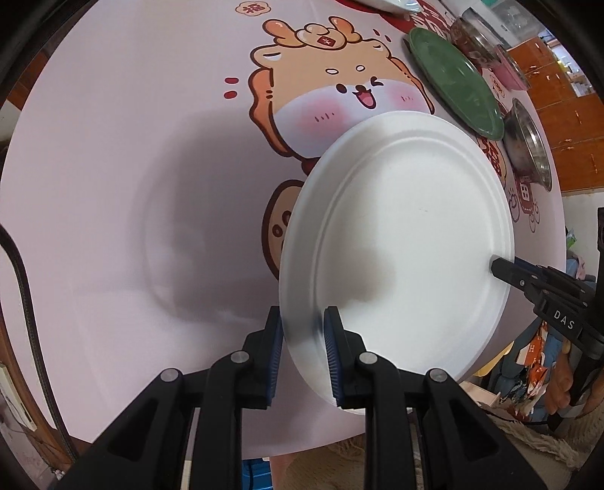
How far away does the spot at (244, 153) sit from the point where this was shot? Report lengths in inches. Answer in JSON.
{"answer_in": 5.1}

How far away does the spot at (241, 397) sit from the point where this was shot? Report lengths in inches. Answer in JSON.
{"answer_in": 2.6}

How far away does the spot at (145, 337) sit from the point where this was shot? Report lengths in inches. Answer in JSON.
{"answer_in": 4.5}

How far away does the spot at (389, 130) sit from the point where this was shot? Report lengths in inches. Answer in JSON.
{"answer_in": 4.6}

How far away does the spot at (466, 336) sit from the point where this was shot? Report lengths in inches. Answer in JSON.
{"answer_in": 6.4}

